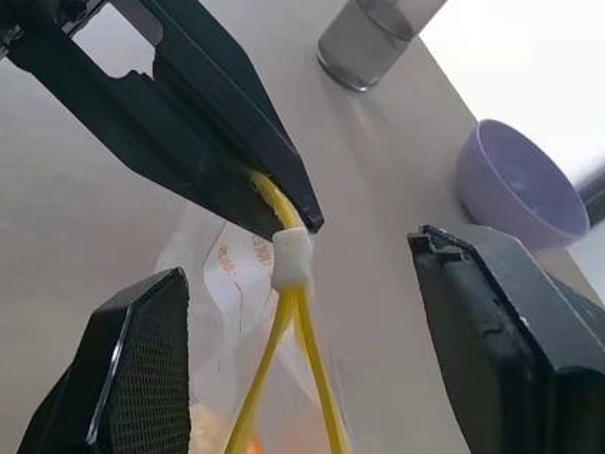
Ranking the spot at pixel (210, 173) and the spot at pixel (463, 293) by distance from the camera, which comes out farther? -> The spot at pixel (210, 173) is deeper.
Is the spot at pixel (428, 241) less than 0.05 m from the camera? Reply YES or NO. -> NO
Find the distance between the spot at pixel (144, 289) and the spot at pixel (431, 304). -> It comes to 0.045 m.
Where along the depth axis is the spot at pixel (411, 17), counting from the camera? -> 0.500 m, roughly.
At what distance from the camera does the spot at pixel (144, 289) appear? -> I'd say 0.087 m.
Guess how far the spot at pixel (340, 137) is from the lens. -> That's 0.485 m.
